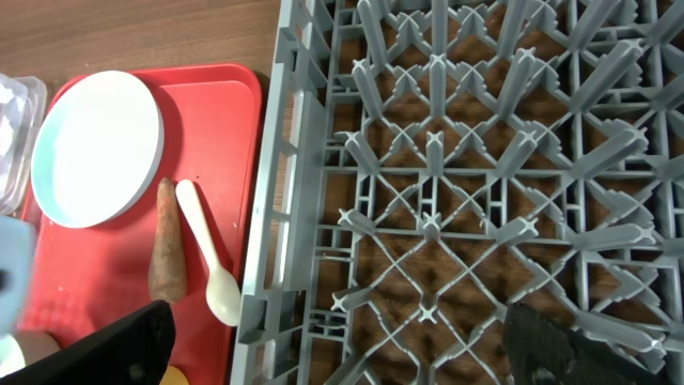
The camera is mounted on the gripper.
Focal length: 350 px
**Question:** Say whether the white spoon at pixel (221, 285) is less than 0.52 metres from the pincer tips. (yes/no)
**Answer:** yes

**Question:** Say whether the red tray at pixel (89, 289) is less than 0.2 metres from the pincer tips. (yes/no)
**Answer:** no

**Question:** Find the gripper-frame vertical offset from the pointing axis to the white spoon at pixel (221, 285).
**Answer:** 0.135 metres down

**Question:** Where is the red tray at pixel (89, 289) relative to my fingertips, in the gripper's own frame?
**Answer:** 0.272 metres left; 0.179 metres down; 0.220 metres forward

